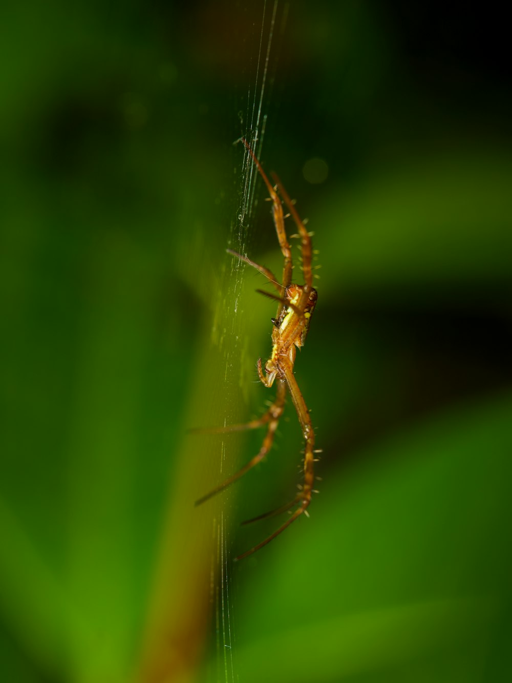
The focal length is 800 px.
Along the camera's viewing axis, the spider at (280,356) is 5.0 centimetres out.
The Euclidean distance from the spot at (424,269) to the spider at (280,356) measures 1.0 centimetres.
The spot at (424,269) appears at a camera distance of 5.0 centimetres.
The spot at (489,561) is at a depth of 4.0 centimetres.
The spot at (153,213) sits 4.9 centimetres from the camera.
